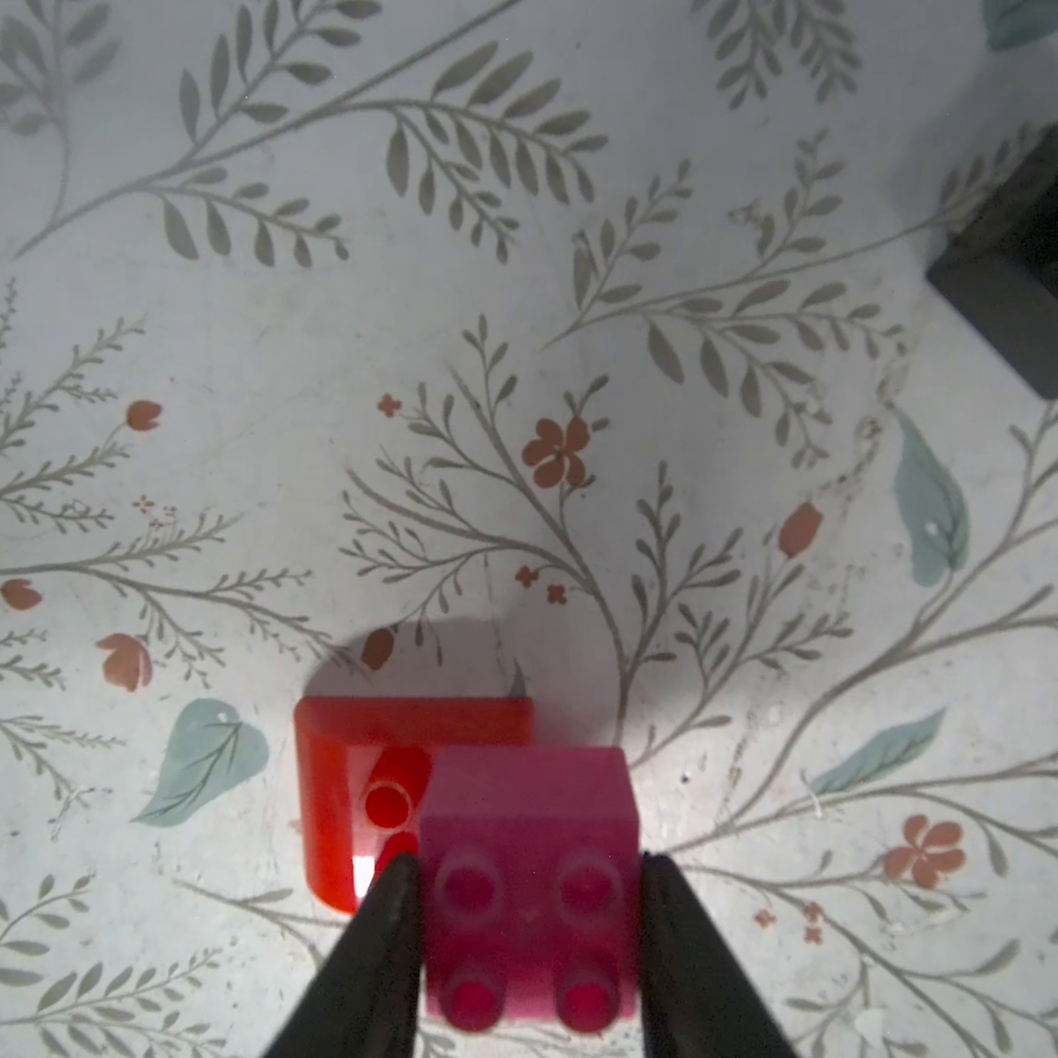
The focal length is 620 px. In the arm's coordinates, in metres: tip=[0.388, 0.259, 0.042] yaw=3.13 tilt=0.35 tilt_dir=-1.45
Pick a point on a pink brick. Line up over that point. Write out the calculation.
Pink brick: at (529, 809)
Where the gripper would land: (542, 891)
Gap right in the image ≈ -0.002 m
Gap up in the image ≈ 0.016 m
Image right, in the arm's axes = (cos(yaw), sin(yaw)) = (cos(3.13), sin(3.13)) = (-1.000, 0.012)
Image up, in the arm's axes = (-sin(yaw), cos(yaw)) = (-0.012, -1.000)
Move = gap right × image right + gap up × image up = -0.002 × (-1.000, 0.012) + 0.016 × (-0.012, -1.000) = (0.002, -0.016) m
Goal = tip + move = (0.388, 0.259) + (0.002, -0.016) = (0.390, 0.243) m
Distance to move = √(0.002² + (-0.016)²) = 0.016 m
Lined up to begin with (within 0.02 m)? 0.016 < 0.02, so yes
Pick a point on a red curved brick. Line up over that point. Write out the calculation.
Red curved brick: at (342, 790)
Where the gripper would land: (542, 891)
Gap right in the image ≈ -0.038 m
Gap up in the image ≈ 0.004 m
Image right, in the arm's axes = (cos(yaw), sin(yaw)) = (cos(3.13), sin(3.13)) = (-1.000, 0.012)
Image up, in the arm's axes = (-sin(yaw), cos(yaw)) = (-0.012, -1.000)
Move = gap right × image right + gap up × image up = -0.038 × (-1.000, 0.012) + 0.004 × (-0.012, -1.000) = (0.038, -0.004) m
Goal = tip + move = (0.388, 0.259) + (0.038, -0.004) = (0.426, 0.255) m
Distance to move = √(0.038² + (-0.004)²) = 0.038 m
Lined up to begin with (within 0.02 m)? 0.038 ≥ 0.02, so no
